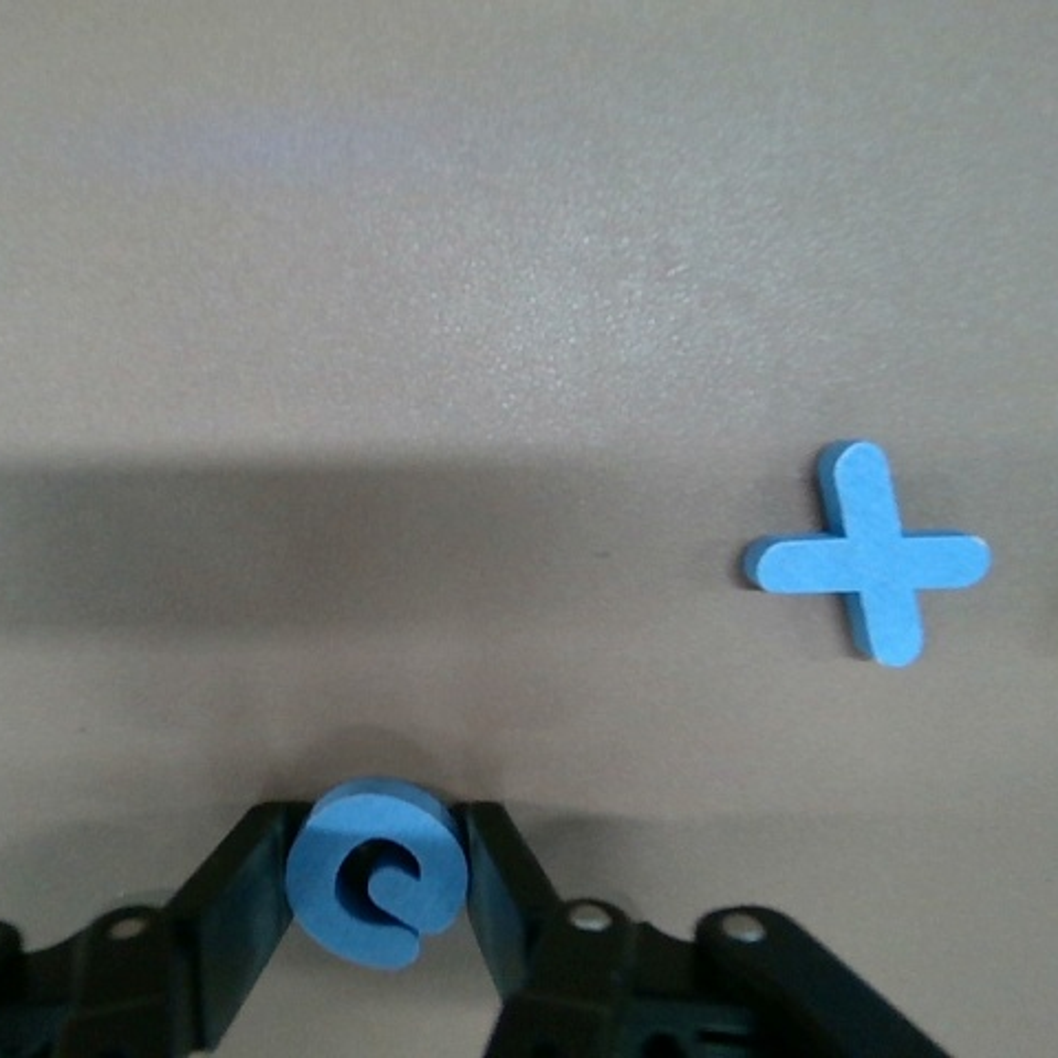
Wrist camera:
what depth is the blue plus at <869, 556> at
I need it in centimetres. It's roughly 13.8 cm from the lens.
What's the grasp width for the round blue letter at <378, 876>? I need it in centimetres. Maybe 3.1 cm.
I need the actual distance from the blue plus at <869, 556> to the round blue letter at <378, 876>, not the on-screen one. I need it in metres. My estimate is 0.097 m.
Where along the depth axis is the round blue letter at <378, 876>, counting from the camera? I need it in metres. 0.144 m from the camera.
